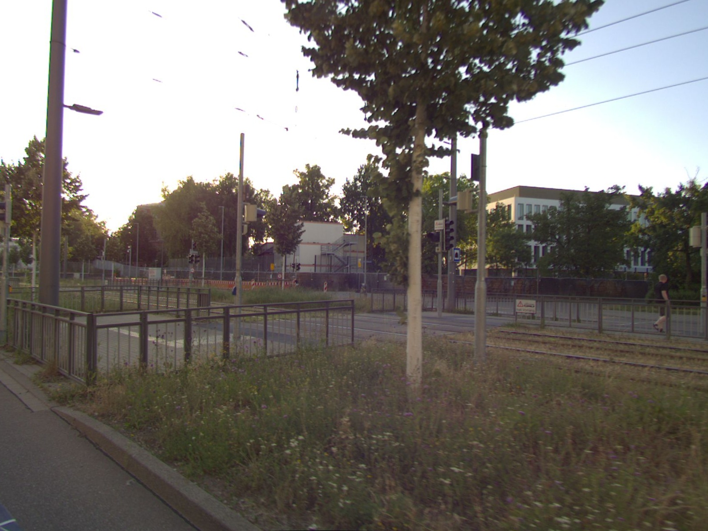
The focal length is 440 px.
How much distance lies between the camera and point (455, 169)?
19.8 m

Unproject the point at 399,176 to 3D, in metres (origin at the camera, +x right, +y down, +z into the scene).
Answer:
(0.49, -0.94, 4.84)

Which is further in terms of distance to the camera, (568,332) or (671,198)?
(671,198)

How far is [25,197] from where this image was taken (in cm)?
1492

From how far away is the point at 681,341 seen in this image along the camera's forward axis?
1097 centimetres

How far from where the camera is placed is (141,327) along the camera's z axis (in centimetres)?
1104

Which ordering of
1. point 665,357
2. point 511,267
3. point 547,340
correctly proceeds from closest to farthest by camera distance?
point 665,357 < point 547,340 < point 511,267

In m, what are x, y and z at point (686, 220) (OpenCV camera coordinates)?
(22.44, -2.98, 31.77)

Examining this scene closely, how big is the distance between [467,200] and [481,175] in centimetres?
6659

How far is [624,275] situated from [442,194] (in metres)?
27.5

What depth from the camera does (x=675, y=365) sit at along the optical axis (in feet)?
26.5

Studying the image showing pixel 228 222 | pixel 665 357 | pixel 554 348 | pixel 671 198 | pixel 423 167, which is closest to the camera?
pixel 423 167

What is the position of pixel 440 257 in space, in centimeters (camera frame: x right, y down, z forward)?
(834, -77, 4352)

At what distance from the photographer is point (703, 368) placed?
7.78 meters

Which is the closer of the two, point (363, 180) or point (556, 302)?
point (556, 302)

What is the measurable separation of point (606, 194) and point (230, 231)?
156 ft

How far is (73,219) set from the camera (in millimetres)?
16588

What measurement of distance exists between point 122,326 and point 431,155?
10068 mm

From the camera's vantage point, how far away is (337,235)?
5925 centimetres

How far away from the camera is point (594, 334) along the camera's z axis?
12.2 meters

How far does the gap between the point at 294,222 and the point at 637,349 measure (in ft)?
60.4

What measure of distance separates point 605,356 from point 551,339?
2519mm

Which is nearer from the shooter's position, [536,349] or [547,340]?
[536,349]
